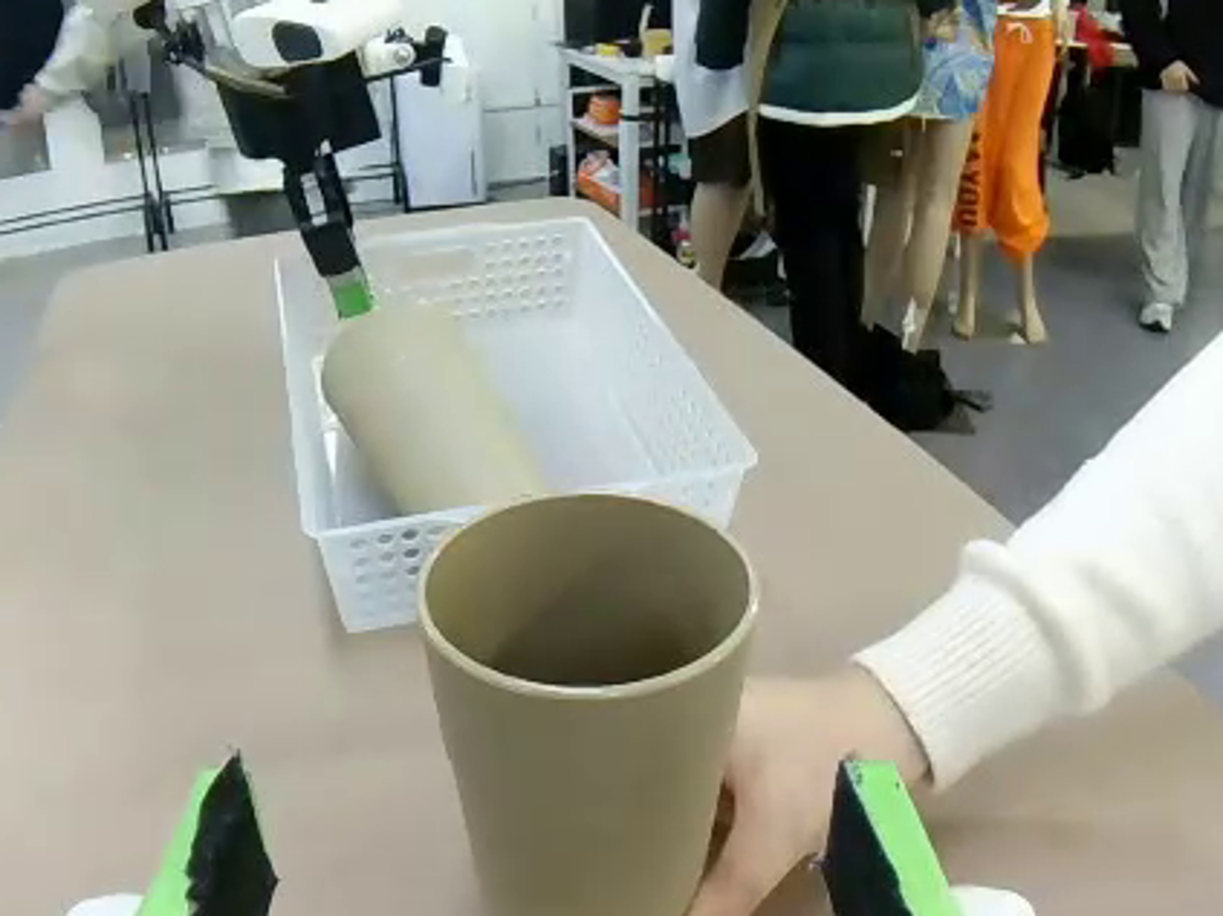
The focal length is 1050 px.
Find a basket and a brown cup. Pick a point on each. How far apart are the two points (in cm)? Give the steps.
Basket: at (620, 414), depth ≈ 67.8 cm
Brown cup: at (585, 616), depth ≈ 30.7 cm
Offset in the image plane ≈ 9.0 cm
Depth offset = 67.8 − 30.7 = 37.1 cm
Distance = √(offset in the image plane² + depth offset²) = √(9.0² + 37.1²) = 38.2 cm
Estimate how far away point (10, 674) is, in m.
0.473
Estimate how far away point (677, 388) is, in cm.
55.7
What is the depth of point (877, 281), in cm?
237.8
